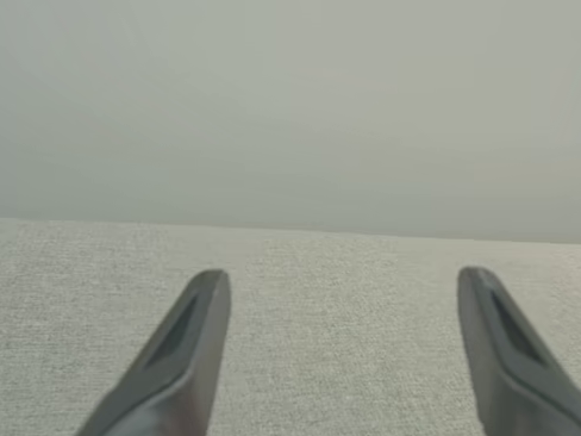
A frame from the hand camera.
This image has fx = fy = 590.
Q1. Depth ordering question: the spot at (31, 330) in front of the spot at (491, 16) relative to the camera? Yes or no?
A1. yes

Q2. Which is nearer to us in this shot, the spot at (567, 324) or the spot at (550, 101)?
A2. the spot at (567, 324)

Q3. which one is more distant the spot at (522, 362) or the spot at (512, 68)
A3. the spot at (512, 68)

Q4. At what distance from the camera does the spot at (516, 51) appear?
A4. 623 mm

